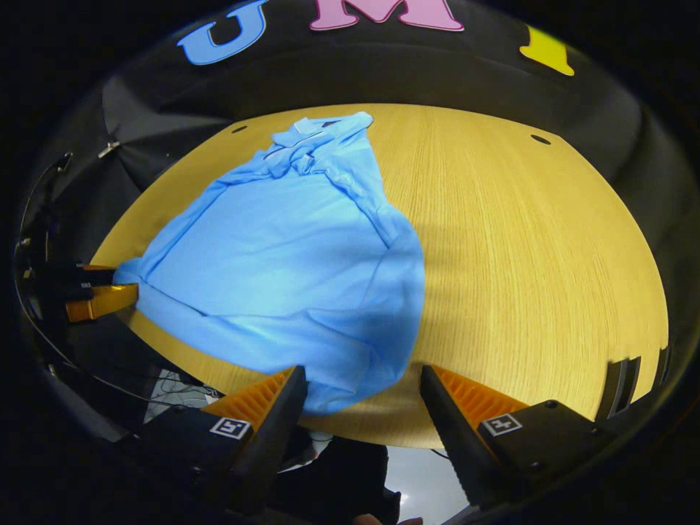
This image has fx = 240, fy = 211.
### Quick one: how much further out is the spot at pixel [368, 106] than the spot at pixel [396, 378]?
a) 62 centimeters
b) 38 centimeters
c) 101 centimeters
b)

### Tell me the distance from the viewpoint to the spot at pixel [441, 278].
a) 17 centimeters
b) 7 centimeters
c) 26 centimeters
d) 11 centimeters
a)

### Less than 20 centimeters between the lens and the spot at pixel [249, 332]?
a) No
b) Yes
b)

